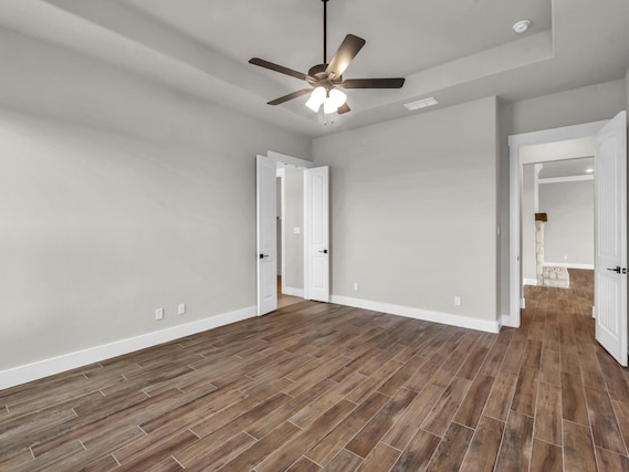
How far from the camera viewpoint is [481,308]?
4.16 m

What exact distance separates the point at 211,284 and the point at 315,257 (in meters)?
2.09

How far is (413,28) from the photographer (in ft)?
10.1

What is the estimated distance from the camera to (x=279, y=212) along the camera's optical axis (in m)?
9.30

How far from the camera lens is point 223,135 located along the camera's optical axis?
14.1ft

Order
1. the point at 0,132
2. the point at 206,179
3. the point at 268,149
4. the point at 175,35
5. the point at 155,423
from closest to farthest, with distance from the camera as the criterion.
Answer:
1. the point at 155,423
2. the point at 0,132
3. the point at 175,35
4. the point at 206,179
5. the point at 268,149

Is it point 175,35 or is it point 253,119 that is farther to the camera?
point 253,119

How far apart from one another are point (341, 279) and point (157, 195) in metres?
3.19

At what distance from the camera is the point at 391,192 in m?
4.91

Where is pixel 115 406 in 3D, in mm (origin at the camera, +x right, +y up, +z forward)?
(-1484, -1271, 2387)

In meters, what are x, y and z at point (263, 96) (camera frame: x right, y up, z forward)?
(-0.64, 1.75, 4.03)

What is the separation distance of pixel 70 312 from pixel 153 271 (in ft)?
2.72

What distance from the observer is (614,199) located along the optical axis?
124 inches

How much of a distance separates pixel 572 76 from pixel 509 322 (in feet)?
9.75

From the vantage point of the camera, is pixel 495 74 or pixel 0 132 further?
pixel 495 74

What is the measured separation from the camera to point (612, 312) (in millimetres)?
3231

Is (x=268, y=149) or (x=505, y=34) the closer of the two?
(x=505, y=34)

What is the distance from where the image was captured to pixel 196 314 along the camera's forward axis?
4014 millimetres

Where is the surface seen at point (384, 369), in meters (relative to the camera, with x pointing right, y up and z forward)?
(0.65, -1.25, 3.02)

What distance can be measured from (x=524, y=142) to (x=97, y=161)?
4955mm

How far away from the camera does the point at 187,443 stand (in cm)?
197

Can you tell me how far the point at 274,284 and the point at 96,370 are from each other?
2569mm

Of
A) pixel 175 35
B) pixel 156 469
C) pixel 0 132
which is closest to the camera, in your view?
pixel 156 469
